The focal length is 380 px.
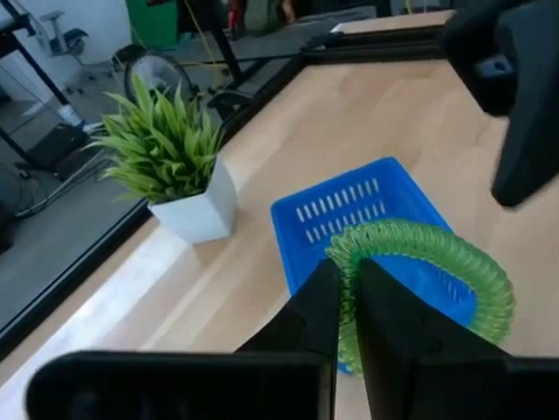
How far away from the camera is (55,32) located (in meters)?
4.34

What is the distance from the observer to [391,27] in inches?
27.43

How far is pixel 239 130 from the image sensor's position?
61.6 centimetres

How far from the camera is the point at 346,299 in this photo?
91mm

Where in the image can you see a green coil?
(424, 286)

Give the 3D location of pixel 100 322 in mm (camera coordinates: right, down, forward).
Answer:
(-186, 117, 400)

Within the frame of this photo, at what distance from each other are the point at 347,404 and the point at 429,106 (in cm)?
37.7

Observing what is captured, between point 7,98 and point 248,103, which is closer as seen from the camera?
point 248,103

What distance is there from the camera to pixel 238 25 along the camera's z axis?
14.115 feet

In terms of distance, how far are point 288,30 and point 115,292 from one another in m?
3.79

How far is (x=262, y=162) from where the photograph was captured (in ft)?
1.70

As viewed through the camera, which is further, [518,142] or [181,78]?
[181,78]

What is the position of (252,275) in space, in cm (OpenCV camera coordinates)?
(-2.6, 6.4, 37.1)

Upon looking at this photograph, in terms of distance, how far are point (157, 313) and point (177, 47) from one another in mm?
4889

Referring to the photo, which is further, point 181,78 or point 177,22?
point 177,22

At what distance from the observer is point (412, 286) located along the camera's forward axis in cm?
29.2

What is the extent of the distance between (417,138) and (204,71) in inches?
142.11

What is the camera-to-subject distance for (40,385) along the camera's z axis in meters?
0.04
